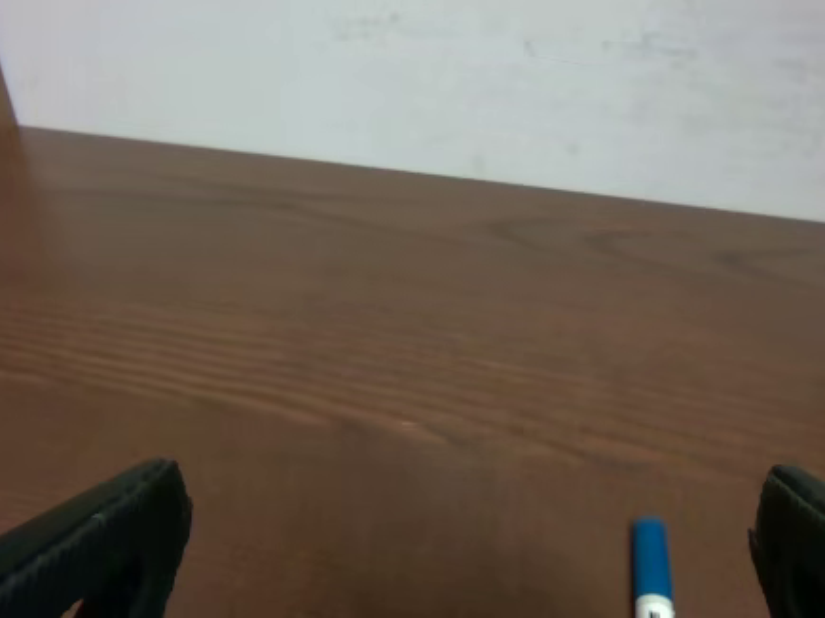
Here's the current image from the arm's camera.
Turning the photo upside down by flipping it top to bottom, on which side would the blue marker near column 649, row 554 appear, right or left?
right
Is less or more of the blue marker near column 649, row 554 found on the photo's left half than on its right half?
less
